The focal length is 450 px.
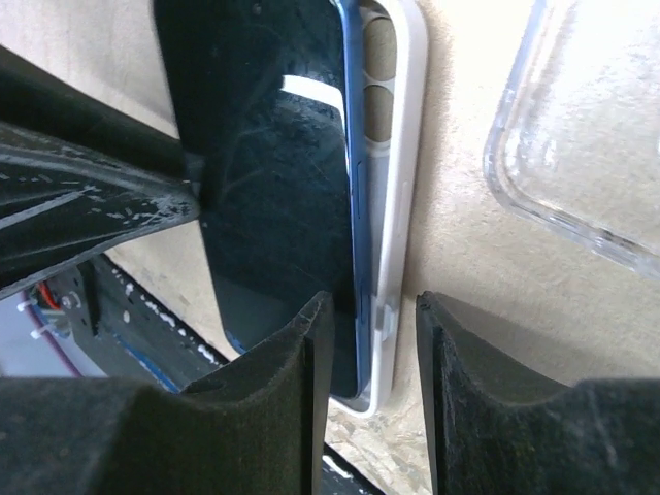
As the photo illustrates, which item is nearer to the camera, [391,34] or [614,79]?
[614,79]

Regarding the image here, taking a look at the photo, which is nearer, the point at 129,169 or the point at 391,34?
the point at 391,34

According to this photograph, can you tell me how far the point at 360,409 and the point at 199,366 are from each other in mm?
138

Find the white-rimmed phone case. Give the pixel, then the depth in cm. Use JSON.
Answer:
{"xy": [403, 155], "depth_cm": 12.3}

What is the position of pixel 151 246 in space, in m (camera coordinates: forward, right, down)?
(0.264, -0.099, 0.000)

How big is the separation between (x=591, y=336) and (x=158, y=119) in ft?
0.635

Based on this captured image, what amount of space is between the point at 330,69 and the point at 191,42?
0.178ft

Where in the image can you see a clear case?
(657, 155)

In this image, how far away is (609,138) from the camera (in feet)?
0.312

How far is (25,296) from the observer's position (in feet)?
1.454

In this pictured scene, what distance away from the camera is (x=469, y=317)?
140mm

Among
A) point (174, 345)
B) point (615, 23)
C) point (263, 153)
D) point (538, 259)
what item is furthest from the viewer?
point (174, 345)

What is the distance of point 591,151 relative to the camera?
9.9 cm

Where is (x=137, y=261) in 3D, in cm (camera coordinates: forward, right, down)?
(28.3, -11.5, 0.9)

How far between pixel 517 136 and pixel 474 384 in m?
0.067

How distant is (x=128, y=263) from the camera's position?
0.960ft

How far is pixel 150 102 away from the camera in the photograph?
20.9cm

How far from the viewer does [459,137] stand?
0.392 feet

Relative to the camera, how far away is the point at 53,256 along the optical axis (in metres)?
0.156
